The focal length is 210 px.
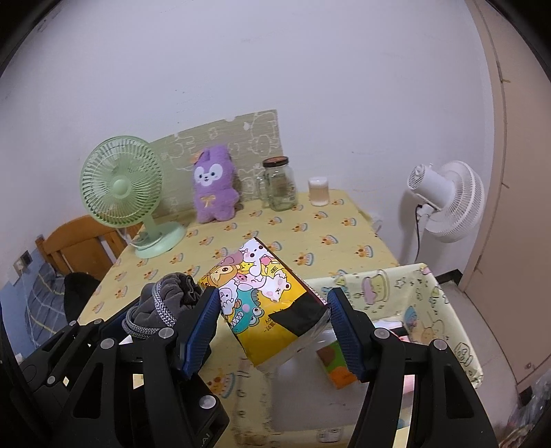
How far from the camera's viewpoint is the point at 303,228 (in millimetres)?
489

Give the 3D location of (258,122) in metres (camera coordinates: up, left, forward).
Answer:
(0.342, 0.046, 0.570)

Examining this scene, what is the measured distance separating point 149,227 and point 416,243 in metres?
0.890

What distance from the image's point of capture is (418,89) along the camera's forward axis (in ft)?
1.576

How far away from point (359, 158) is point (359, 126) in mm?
111

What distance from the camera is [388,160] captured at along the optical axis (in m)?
0.634

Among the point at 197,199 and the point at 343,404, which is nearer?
the point at 343,404

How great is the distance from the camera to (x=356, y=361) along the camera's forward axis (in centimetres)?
6.8

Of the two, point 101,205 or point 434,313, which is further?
point 101,205

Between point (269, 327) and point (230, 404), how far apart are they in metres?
0.186

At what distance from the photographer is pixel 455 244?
0.865 meters

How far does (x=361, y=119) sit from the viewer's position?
562 mm

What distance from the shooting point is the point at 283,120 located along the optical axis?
569 millimetres

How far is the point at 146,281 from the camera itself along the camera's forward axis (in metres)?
0.417

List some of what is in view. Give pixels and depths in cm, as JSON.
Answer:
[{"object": "white floor fan", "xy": [448, 203], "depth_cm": 50.0}, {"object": "yellow cartoon-animal wrapper", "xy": [265, 296], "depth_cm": 10.8}]

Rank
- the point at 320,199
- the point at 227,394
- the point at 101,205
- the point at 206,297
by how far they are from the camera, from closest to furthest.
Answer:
the point at 206,297 < the point at 227,394 < the point at 101,205 < the point at 320,199

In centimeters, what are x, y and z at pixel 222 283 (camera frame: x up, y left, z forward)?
(-2.7, 2.9, 11.9)

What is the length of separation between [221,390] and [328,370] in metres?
0.134
